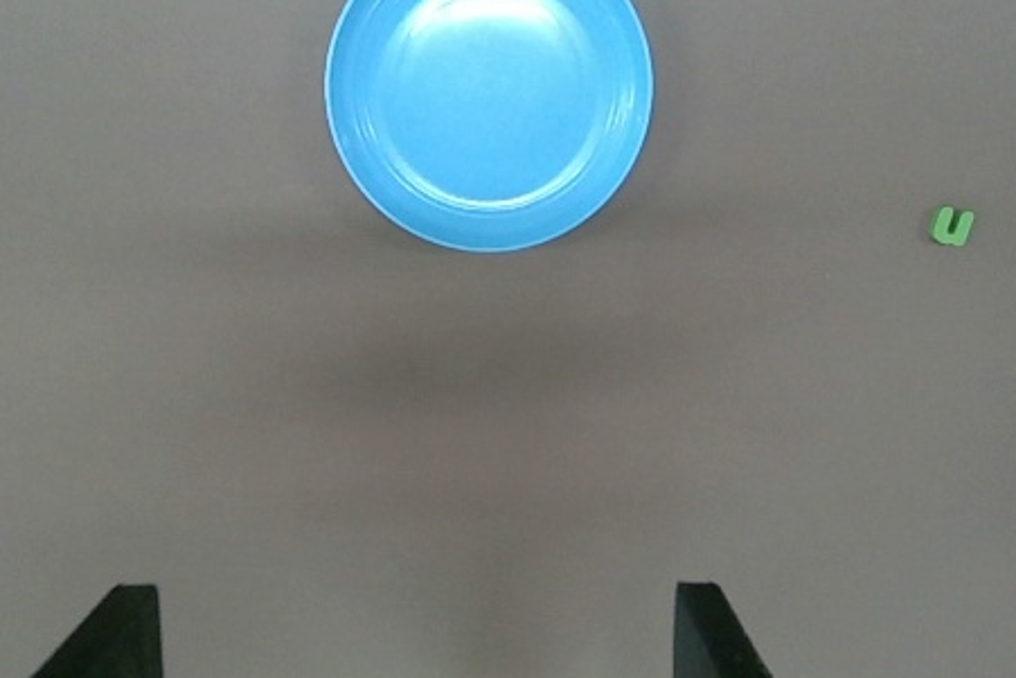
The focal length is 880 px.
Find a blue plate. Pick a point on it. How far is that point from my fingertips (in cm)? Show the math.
Where the fingertips would meet: pixel (420, 603), depth ≈ 16.4 cm
Blue plate: pixel (492, 73), depth ≈ 53.8 cm
Ahead = object depth − fingertip depth = 53.8 − 16.4 = 37.4 cm
Right of the fingertips ≈ 2.1 cm
Down from the fingertips ≈ -18.5 cm
Straight-line distance = √(ahead² + right² + down²) = √(37.4² + 2.1² + (-18.5)²) = 41.8 cm
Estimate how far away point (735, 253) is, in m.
0.574
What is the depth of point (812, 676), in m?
0.663
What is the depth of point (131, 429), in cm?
60.6
